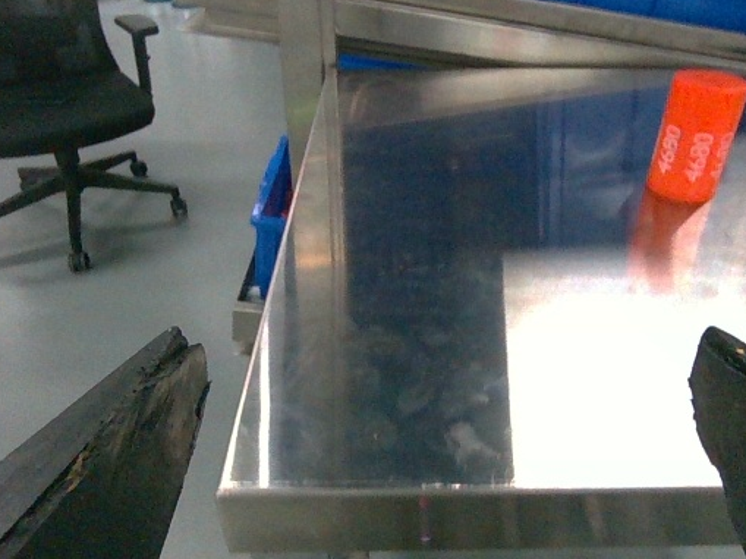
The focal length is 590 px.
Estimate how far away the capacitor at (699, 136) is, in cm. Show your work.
Physical size ≈ 4.6 cm
Opposite edges: (662, 126), (731, 146)
Size in pixels = sqrt((731 - 662)^2 + (146 - 126)^2) = 72 px
Distance from the camera = focal length * physical size / size in pixels = 590 * 4.6 / 72 = 37.7 cm
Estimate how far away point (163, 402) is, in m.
0.09
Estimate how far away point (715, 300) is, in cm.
32.3
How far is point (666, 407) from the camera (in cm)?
25.6
